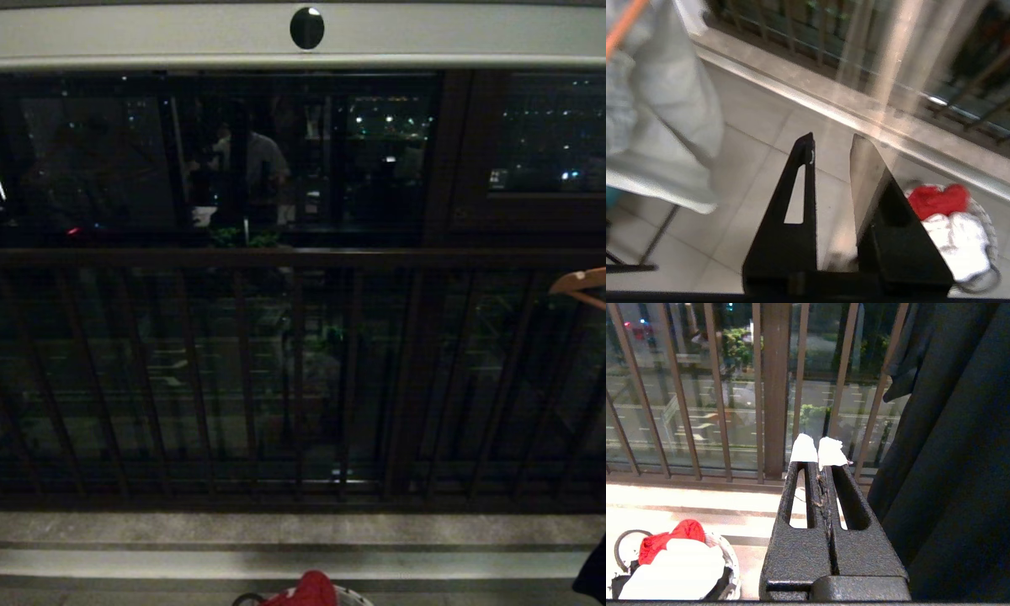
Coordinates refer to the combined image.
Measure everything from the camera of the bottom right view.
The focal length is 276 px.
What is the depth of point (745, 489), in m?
1.138
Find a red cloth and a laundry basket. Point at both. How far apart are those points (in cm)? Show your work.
Red cloth: at (666, 536), depth ≈ 87.9 cm
Laundry basket: at (731, 564), depth ≈ 86.4 cm
Gap in the image plane ≈ 22.6 cm
Depth gap = 87.9 - 86.4 = 1.5 cm
Total distance = sqrt(gap in the image plane^2 + depth gap^2) = sqrt(22.6^2 + 1.5^2) = 22.6 cm
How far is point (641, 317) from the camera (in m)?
0.738
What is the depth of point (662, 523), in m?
1.209
